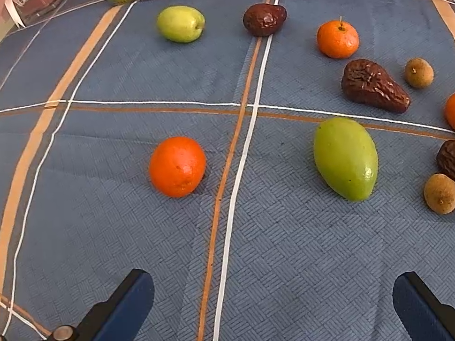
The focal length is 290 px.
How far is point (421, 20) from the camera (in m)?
0.245
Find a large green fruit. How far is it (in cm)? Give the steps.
Location: (345, 154)
Endpoints: (345, 118), (345, 198)
Span in the image = 198 - 118 = 80 px
Real span ~ 4.9 cm
Distance from the camera = focal length * real span / span in the image = 290 * 4.9 / 80 = 17.8 cm
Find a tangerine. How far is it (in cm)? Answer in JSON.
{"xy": [178, 159], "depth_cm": 16.8}
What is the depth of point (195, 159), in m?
0.174
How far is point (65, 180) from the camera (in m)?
0.204
